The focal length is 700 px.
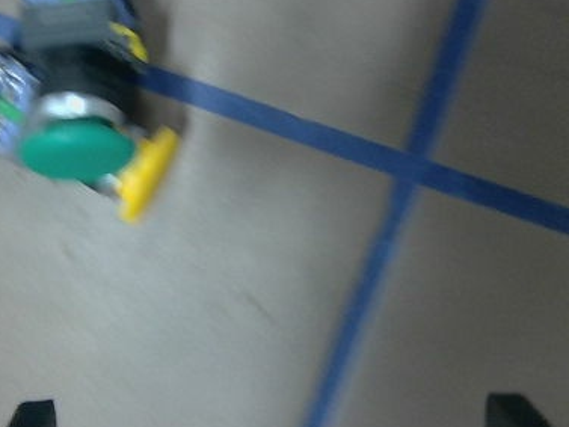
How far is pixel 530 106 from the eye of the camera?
26.5 centimetres

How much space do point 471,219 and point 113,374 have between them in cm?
16.3

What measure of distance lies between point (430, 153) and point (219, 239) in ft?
0.292

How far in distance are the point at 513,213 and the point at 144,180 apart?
142 mm

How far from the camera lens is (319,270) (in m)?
0.287

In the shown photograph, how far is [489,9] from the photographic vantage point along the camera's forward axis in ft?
0.840

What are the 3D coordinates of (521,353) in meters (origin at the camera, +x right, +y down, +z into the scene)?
(0.093, 0.055, 0.294)

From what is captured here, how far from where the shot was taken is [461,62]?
262 millimetres

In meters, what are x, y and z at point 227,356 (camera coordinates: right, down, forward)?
(-0.025, 0.060, 0.300)

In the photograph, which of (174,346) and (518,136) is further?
(174,346)

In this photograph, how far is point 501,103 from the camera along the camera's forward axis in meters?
0.265

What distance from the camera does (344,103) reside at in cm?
26.7

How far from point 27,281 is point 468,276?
181mm

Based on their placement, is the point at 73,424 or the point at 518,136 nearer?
the point at 518,136

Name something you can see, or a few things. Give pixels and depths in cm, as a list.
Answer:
- green cap (74, 148): 24.6 cm

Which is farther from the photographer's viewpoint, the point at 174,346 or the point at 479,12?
the point at 174,346

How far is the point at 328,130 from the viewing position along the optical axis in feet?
0.886

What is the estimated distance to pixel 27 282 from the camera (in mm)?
293
